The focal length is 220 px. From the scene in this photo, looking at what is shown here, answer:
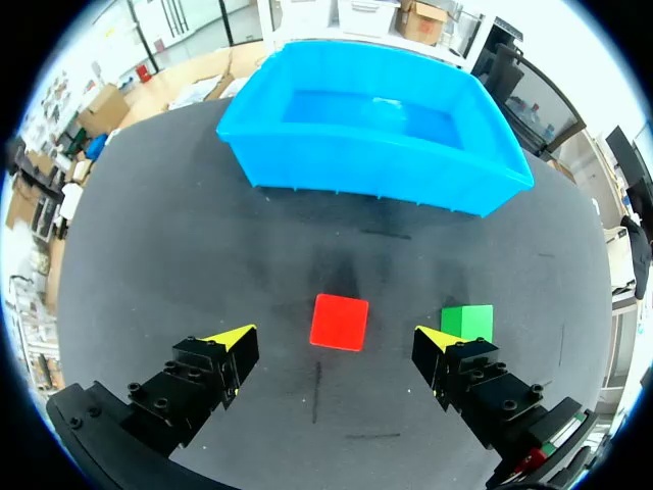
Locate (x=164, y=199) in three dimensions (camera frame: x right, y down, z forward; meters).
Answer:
(-0.173, -0.051, 0.163)

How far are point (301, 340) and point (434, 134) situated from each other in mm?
242

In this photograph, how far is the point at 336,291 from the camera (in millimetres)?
150

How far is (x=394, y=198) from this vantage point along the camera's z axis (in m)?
0.171

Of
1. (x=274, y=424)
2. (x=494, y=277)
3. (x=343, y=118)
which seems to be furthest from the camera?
(x=343, y=118)

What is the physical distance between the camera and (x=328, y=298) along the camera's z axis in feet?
0.392

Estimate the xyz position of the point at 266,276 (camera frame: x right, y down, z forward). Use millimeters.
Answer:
(-50, 19, 150)

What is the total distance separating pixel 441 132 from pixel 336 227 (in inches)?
6.88

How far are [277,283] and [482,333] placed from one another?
0.151 metres

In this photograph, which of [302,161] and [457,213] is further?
[457,213]

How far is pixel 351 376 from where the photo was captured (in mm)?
132

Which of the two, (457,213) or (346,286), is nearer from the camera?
(346,286)

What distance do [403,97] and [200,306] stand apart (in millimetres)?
305

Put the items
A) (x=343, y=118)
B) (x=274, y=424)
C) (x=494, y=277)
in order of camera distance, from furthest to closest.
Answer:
(x=343, y=118), (x=494, y=277), (x=274, y=424)

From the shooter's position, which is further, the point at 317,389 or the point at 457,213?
the point at 457,213

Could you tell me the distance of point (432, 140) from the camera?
0.196 m

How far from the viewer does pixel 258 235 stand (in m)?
0.158

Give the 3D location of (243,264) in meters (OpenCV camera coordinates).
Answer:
(-0.069, 0.011, 0.151)

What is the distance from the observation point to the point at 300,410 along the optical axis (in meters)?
0.122

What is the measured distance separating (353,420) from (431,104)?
33.8cm

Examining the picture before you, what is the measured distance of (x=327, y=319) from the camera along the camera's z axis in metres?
0.116

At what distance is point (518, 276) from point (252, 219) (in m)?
0.258

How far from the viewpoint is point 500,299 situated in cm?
15.2
